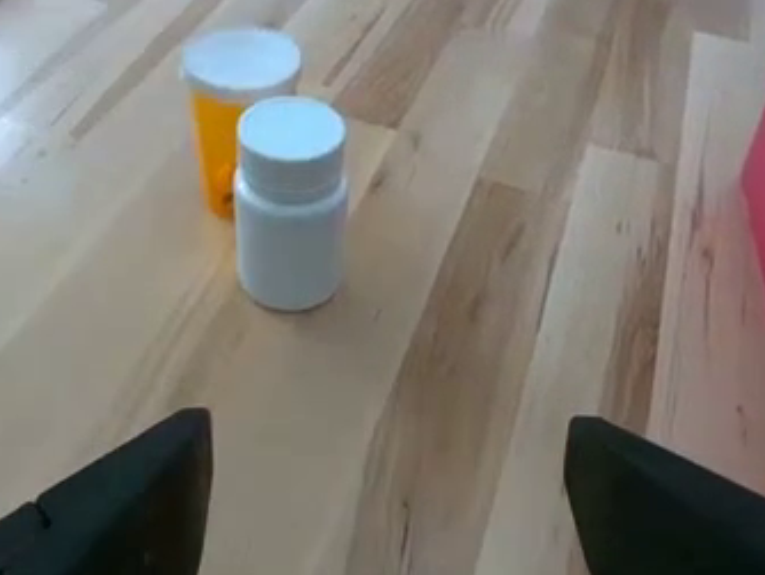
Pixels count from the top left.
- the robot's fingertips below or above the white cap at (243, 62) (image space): below
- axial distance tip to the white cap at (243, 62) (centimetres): 19
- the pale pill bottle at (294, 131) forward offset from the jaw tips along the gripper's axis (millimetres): 151
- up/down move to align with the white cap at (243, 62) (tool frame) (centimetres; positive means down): -5
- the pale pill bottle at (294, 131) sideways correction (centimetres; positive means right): -2
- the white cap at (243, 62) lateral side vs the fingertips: left
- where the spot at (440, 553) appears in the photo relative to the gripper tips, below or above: below
